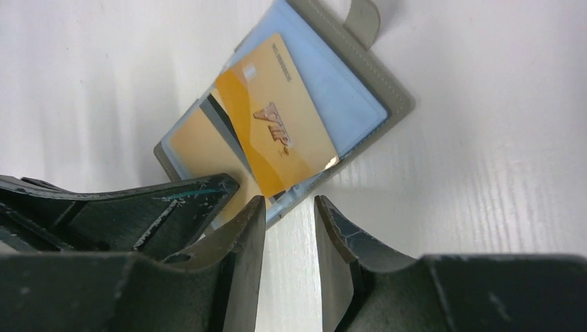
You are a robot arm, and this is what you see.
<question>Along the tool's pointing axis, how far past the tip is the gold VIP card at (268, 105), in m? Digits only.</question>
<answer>0.062</answer>
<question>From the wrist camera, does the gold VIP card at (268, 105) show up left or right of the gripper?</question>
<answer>left</answer>
